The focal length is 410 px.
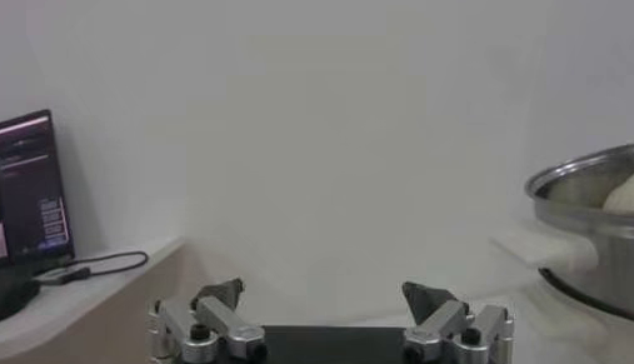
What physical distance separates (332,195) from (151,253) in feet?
0.932

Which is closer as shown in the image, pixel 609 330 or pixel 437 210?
pixel 609 330

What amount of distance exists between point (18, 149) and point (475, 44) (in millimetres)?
756

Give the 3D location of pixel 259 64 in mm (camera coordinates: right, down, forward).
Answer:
(-91, -184, 646)

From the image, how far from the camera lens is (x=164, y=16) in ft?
2.153

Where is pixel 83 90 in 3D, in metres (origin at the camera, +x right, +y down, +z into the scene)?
(-0.396, -0.154, 0.685)

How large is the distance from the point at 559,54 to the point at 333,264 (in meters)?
0.453

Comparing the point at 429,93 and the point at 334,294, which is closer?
the point at 429,93

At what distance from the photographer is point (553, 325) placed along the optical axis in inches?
12.49

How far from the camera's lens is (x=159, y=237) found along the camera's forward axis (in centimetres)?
69.3

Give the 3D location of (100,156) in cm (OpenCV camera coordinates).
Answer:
(-37.0, -4.2, 69.2)

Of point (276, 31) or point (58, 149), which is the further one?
point (58, 149)

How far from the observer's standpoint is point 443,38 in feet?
1.994

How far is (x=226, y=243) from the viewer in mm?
679

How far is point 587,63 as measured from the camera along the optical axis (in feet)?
1.917

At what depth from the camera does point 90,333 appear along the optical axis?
2.382ft

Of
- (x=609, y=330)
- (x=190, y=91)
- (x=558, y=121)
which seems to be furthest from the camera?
(x=190, y=91)

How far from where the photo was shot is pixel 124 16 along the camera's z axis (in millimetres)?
664

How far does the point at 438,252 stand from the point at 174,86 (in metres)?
0.497

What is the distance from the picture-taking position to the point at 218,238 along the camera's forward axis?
26.78 inches

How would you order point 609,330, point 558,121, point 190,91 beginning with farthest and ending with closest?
1. point 190,91
2. point 558,121
3. point 609,330

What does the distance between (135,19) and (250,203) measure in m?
0.353

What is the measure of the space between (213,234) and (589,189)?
1.724 ft
